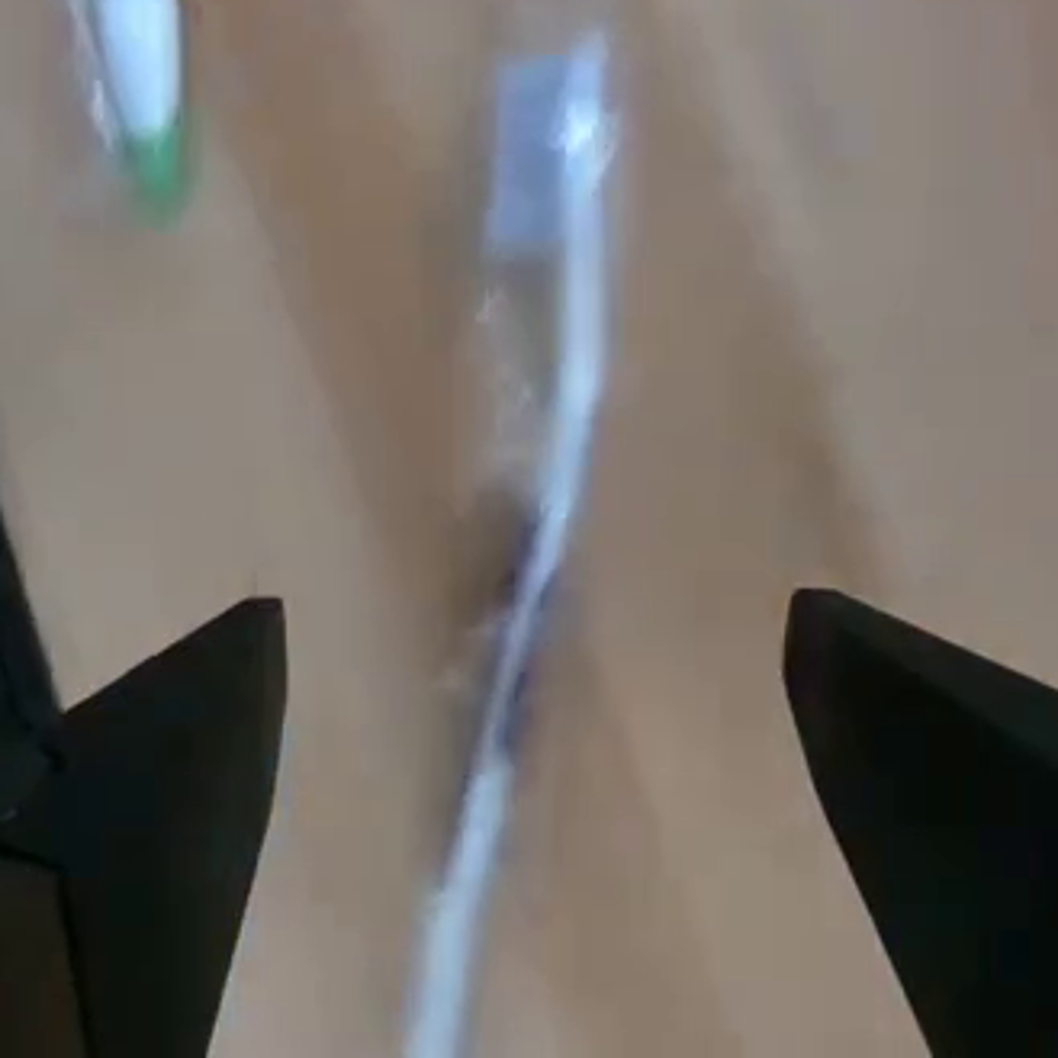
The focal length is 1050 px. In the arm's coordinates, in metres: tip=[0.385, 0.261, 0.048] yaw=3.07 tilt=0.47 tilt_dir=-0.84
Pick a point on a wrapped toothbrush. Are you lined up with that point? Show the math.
Wrapped toothbrush: at (522, 512)
Spot straight below the gripper: (649, 578)
Error right in the picture: about -0.020 m
Error up in the picture: about 0.010 m
Picture right, in the arm's axes = (cos(yaw), sin(yaw)) = (cos(3.07), sin(3.07)) = (-0.997, 0.072)
Picture up, in the arm's axes = (-sin(yaw), cos(yaw)) = (-0.072, -0.997)
Move = error right * picture right + error up * picture up = -0.020 * (-0.997, 0.072) + 0.010 * (-0.072, -0.997) = (0.019, -0.011) m
Goal = tip + move = (0.385, 0.261) + (0.019, -0.011) = (0.404, 0.250) m
Length of the move = sqrt(0.019^2 + (-0.011)^2) = 0.022 m
Lined up (within 0.02 m)? 0.022 >= 0.02, so no
